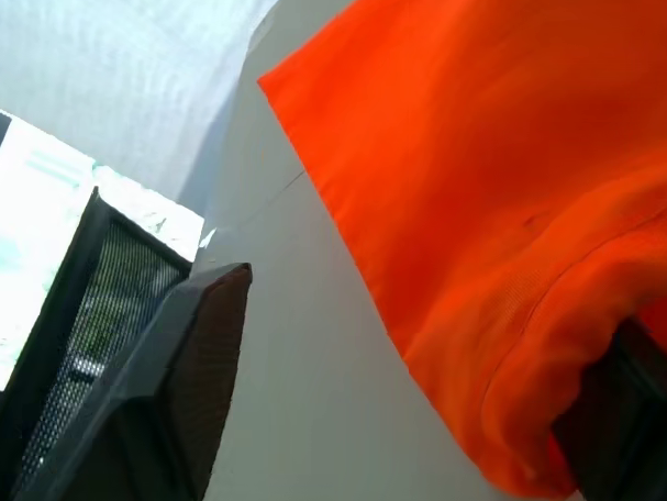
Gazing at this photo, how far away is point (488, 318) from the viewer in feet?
0.264

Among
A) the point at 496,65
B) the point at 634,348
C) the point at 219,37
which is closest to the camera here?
the point at 634,348

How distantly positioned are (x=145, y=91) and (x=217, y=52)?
0.573ft

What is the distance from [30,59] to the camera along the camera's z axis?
2.670 ft

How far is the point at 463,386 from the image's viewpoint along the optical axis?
84mm

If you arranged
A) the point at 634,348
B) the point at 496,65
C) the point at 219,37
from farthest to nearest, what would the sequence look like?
the point at 219,37
the point at 496,65
the point at 634,348

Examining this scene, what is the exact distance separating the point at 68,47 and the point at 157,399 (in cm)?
95.8

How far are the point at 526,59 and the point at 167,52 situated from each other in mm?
832

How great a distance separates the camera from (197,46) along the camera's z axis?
787mm

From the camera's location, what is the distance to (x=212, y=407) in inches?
2.98

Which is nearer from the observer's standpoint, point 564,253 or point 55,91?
point 564,253

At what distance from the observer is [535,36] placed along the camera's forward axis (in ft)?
0.382

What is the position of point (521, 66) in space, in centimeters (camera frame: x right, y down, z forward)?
(5.2, -5.1, 11.7)

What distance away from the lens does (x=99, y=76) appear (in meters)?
0.832

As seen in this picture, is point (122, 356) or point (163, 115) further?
point (163, 115)

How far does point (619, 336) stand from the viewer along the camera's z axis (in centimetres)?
6.2

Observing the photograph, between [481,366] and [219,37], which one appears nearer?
[481,366]

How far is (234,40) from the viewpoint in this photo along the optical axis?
0.778m

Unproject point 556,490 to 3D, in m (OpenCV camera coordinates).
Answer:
(0.039, 0.042, 0.075)

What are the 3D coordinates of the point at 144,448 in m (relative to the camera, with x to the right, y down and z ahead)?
(-0.027, 0.028, 0.061)

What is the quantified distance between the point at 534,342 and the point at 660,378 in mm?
17

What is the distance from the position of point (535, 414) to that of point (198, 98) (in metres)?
0.907
